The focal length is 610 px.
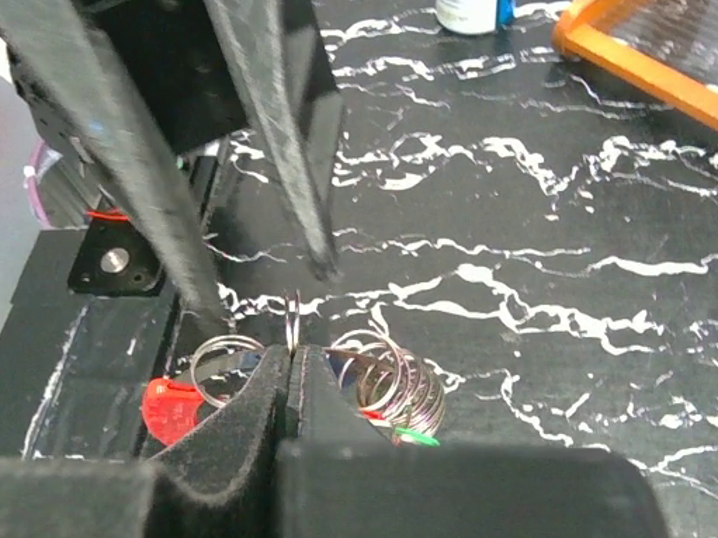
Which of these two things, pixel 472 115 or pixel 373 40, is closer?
pixel 472 115

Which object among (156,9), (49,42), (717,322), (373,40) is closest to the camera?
(49,42)

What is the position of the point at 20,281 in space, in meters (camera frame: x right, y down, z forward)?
(-0.243, 0.009, 0.421)

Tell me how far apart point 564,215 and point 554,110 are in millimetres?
94

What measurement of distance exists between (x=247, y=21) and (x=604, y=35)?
0.383m

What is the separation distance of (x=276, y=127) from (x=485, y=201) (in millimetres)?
294

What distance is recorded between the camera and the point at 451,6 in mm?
484

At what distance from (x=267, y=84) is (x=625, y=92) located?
0.383m

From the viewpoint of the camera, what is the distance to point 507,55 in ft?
1.573

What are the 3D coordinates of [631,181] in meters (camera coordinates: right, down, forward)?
(0.173, -0.055, 0.398)

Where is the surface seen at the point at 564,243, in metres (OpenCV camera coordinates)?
(0.124, -0.015, 0.379)

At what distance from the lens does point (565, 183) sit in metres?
0.404

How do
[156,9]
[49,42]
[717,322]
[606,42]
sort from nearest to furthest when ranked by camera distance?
[49,42]
[156,9]
[717,322]
[606,42]

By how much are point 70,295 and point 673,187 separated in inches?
15.80

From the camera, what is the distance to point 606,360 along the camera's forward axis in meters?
0.335

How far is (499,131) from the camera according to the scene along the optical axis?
1.434 ft

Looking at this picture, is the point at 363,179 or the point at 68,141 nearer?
the point at 68,141

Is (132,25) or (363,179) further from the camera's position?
(363,179)

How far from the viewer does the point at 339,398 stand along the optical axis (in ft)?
0.341

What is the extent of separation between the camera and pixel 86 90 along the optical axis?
129mm

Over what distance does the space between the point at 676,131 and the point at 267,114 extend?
371 millimetres

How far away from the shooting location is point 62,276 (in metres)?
0.420

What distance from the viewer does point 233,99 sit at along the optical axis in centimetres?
18.3
